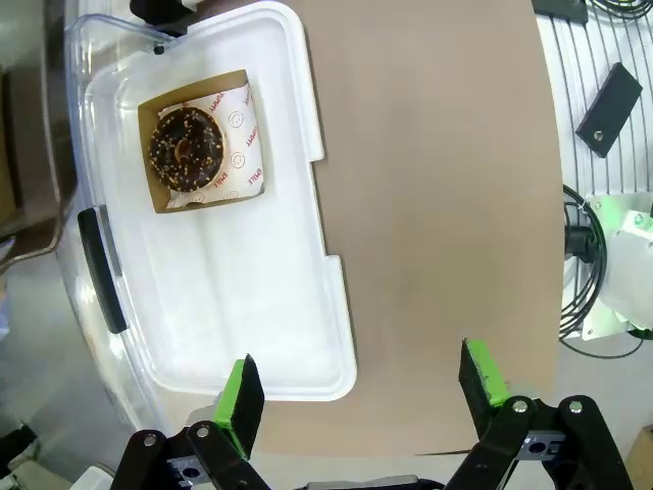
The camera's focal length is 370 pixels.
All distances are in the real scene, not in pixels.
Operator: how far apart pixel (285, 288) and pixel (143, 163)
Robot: 23.2 cm
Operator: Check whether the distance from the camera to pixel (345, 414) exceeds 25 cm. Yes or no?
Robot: yes
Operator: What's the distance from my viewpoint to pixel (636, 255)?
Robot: 38.1 cm
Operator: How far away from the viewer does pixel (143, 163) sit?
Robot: 40.9 cm
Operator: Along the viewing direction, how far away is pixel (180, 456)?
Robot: 8.8 cm
